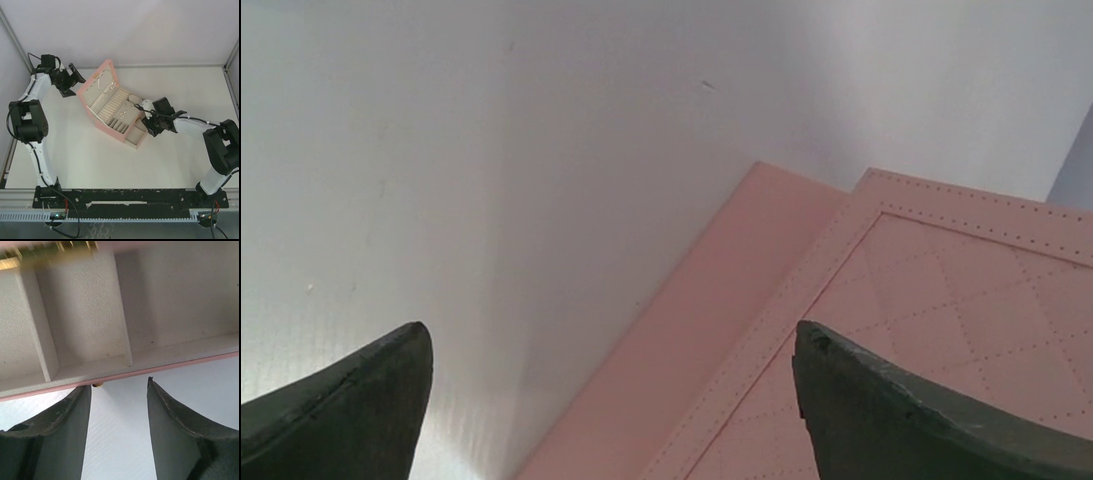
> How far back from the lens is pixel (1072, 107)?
70.7 centimetres.
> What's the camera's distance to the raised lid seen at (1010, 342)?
20.4 centimetres.
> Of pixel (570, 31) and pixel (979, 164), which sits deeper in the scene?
Pixel (979, 164).
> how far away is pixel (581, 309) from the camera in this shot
29.4 centimetres.
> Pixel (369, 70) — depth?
18.7 centimetres.
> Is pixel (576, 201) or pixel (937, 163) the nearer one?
Pixel (576, 201).
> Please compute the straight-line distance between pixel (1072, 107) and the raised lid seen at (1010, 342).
62.6 centimetres.
